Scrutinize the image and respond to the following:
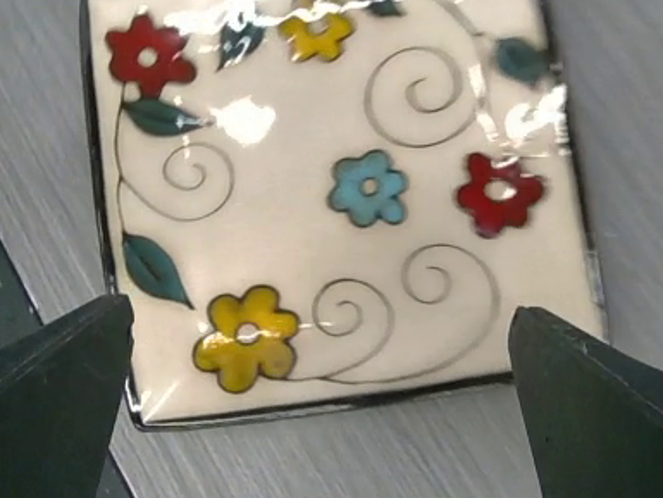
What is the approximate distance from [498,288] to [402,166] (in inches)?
2.72

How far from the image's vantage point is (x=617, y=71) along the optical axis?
30.6 centimetres

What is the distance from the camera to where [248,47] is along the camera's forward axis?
1.026 feet

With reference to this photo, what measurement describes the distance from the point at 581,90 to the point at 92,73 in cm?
22.6

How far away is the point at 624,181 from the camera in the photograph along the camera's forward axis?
30.2 cm

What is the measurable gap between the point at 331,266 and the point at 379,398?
2.45 inches

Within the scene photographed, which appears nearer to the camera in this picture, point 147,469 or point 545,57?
point 545,57

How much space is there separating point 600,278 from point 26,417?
248 millimetres

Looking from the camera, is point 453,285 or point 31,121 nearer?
point 453,285

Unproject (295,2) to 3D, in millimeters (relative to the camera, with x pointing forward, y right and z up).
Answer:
(309, -17, 114)

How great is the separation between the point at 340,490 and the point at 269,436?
4.0cm

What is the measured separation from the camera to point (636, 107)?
0.304 m

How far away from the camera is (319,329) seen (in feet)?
0.989

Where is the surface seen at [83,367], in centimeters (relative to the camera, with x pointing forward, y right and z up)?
(12.1, -4.5, -2.1)

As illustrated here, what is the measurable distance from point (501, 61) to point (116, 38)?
17.8cm

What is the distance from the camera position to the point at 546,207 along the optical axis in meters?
0.293

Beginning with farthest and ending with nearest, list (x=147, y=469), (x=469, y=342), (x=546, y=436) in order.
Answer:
1. (x=147, y=469)
2. (x=469, y=342)
3. (x=546, y=436)

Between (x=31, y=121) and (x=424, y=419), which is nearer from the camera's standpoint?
(x=424, y=419)

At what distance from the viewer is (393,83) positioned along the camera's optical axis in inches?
12.05

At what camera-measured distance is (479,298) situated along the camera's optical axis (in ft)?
0.969

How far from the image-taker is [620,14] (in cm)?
30.8

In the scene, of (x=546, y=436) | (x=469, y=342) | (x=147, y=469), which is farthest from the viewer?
(x=147, y=469)

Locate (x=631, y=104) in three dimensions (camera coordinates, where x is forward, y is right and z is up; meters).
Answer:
(0.304, 0.136, 0.066)
